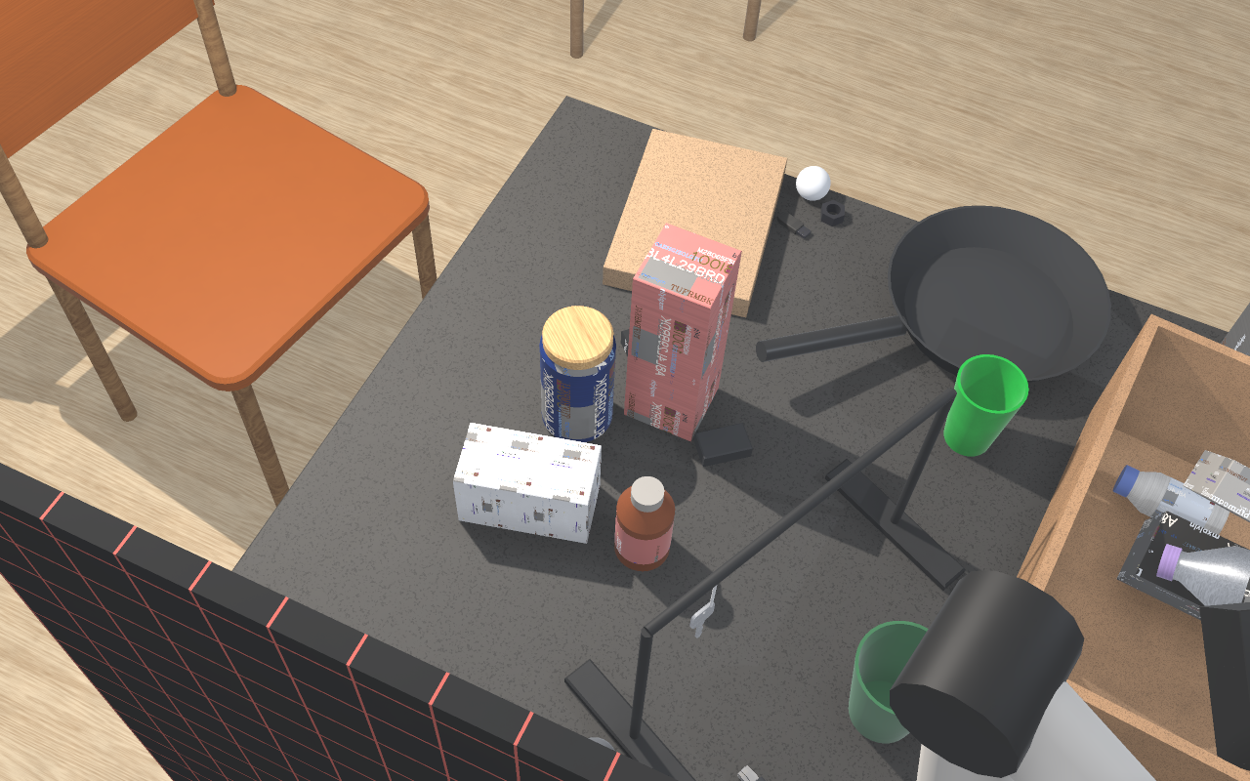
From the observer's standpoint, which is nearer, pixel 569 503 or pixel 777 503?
pixel 569 503

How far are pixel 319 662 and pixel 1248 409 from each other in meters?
0.929

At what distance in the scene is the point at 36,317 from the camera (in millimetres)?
2337

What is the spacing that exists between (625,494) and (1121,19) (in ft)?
7.326

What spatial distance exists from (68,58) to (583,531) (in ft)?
3.386

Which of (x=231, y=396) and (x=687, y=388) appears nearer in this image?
(x=687, y=388)

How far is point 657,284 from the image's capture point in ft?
3.785

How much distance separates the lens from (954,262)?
1.469 m

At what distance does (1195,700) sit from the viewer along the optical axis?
1.190m

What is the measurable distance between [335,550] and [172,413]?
43.89 inches

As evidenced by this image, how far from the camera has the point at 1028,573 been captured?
114.6cm

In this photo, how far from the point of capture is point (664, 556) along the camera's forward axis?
1.242 m

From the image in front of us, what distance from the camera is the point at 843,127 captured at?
2.678 meters

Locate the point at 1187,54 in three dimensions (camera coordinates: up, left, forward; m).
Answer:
(0.737, -1.233, 2.841)

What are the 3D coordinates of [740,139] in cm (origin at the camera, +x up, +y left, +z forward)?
(51.3, -23.6, 264.9)

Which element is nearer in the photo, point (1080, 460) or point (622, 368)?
point (1080, 460)

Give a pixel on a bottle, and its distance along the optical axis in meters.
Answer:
(644, 524), 1.178 meters

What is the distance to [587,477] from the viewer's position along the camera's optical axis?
121.0 cm

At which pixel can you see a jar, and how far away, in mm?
(577,373), 1216 mm
